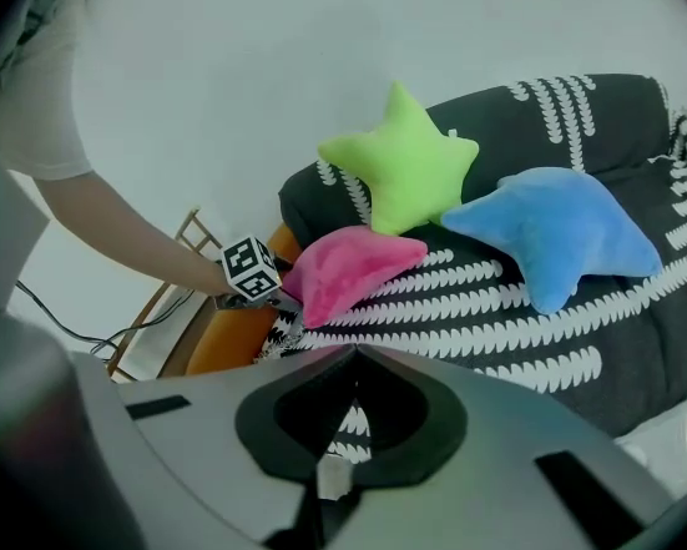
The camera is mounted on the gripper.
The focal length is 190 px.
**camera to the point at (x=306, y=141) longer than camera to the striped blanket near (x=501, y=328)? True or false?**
true

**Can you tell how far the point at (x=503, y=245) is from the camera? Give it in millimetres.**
233 millimetres.

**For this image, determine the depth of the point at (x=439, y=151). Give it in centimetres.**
29 centimetres, roughly.

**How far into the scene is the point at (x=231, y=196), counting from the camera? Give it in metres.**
It's about 0.73 metres away.

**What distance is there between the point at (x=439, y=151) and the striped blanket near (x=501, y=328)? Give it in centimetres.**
It comes to 33 centimetres.

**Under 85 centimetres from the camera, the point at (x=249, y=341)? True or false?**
true

